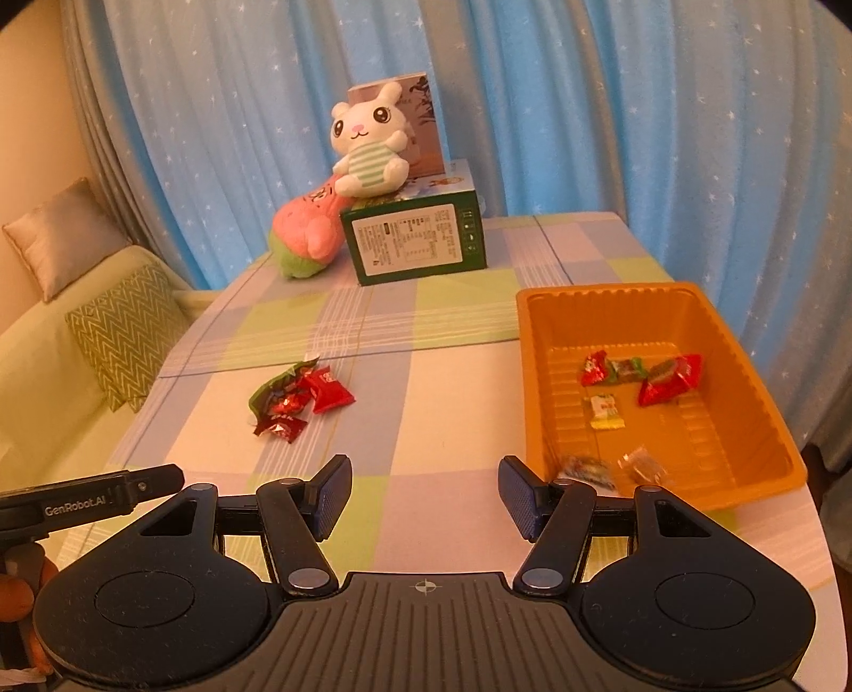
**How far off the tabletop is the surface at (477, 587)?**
9.1in

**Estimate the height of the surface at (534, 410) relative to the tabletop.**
2.6in

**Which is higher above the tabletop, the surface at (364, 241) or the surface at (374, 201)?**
the surface at (374, 201)

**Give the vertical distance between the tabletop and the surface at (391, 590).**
9.2in

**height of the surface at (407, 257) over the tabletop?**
1.5in

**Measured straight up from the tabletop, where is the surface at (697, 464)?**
0.0in

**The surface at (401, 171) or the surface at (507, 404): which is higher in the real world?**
the surface at (401, 171)

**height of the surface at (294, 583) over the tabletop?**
9.3in

